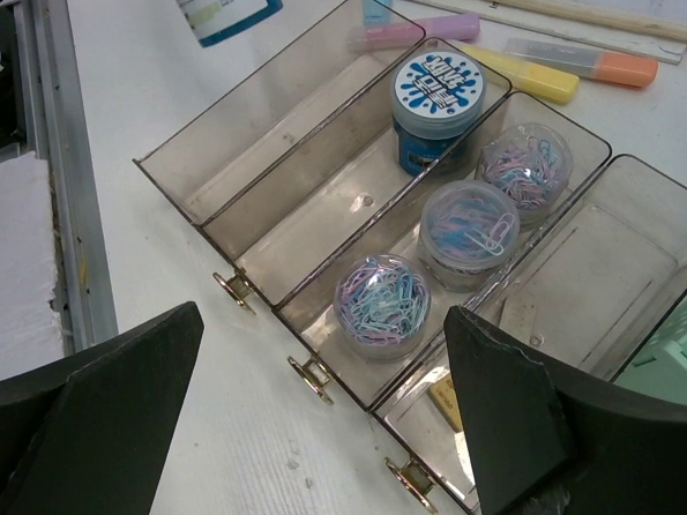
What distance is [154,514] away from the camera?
11.31 inches

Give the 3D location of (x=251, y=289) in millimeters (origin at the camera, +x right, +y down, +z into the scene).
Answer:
(-62, 21, 303)

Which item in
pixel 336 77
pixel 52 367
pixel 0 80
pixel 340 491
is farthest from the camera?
pixel 0 80

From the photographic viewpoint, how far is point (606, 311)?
30.2cm

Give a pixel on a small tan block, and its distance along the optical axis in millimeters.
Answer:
(442,398), 279 millimeters

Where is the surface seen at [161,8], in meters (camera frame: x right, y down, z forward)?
(-0.197, -0.268, 0.487)

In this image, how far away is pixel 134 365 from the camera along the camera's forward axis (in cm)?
10.2

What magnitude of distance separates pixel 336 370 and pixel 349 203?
0.427 ft

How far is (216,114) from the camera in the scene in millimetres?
345

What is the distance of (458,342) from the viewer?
5.25 inches

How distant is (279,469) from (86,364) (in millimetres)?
228

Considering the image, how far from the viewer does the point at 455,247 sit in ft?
0.912

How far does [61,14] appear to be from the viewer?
1.695 feet

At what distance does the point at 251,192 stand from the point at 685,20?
38.1 centimetres

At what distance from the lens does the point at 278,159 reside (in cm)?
31.1

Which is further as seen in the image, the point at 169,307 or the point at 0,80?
the point at 0,80

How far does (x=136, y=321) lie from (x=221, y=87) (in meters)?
0.231

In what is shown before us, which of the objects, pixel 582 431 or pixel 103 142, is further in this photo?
pixel 103 142
